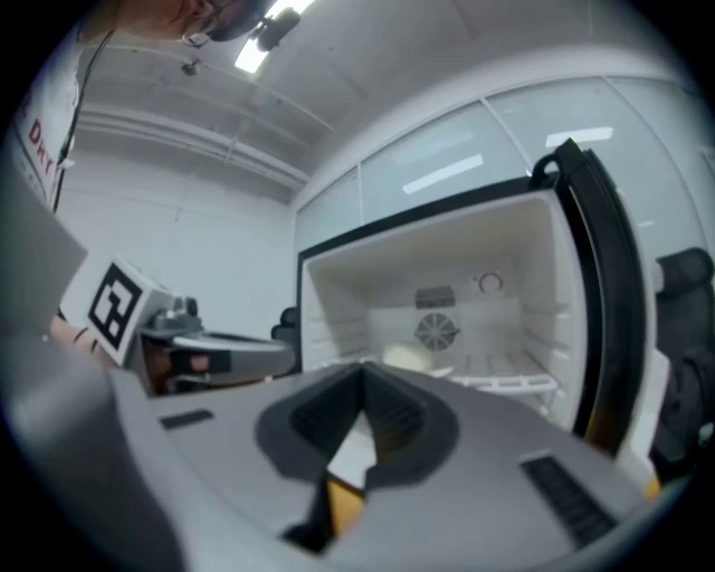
Q1. I want to know how far the point at [239, 282] is from the camera.
A1. 1.48 m

Q2. Between the point at [323, 175] and the point at [378, 198], which is further from where the shot was taken?
A2. the point at [323, 175]

Q3. What is the depth value of the point at [236, 313]?
A3. 1.40 m

Q4. Is the point at [279, 305] less than 0.8 m out from the lens? Write 1 for yes and 0 for no.
A4. 0

